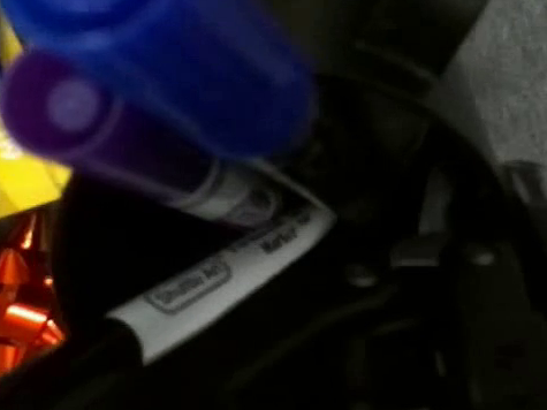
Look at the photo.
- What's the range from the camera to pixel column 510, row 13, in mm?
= 254
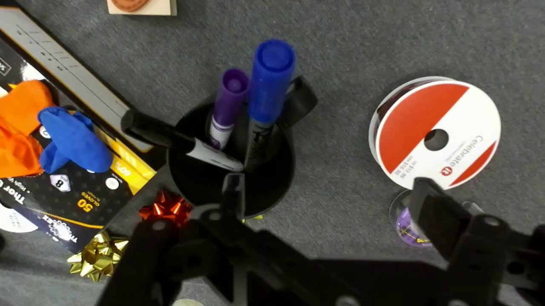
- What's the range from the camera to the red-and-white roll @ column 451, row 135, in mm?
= 261
